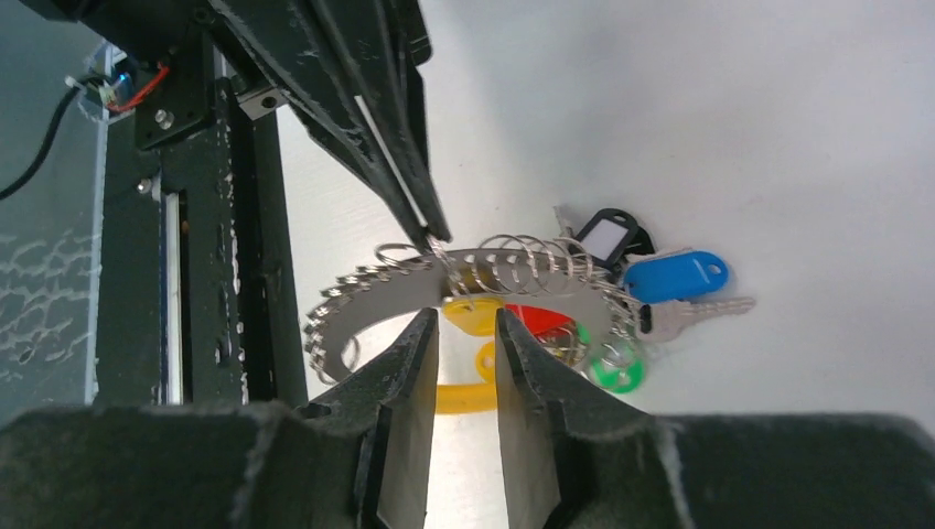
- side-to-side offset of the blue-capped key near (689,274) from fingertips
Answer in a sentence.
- To be in line with the blue-capped key near (689,274), the fingertips should slide 0.098 m to the right.
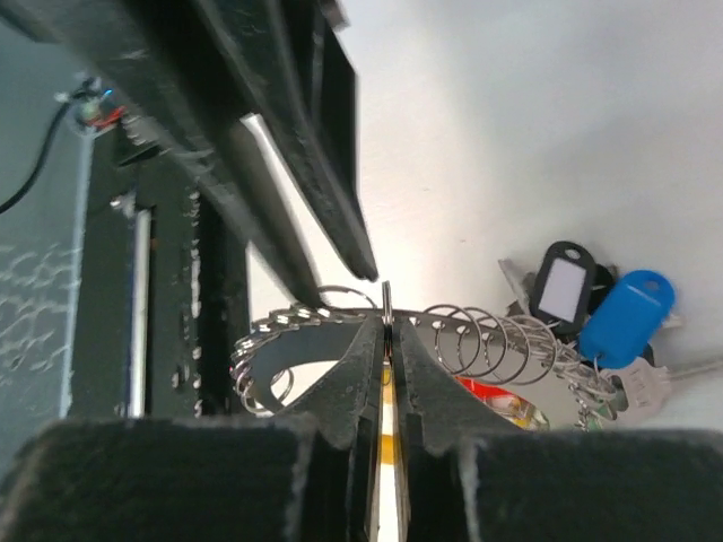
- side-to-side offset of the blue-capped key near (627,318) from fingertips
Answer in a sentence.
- To be in line with the blue-capped key near (627,318), the fingertips should slide 0.090 m to the right.
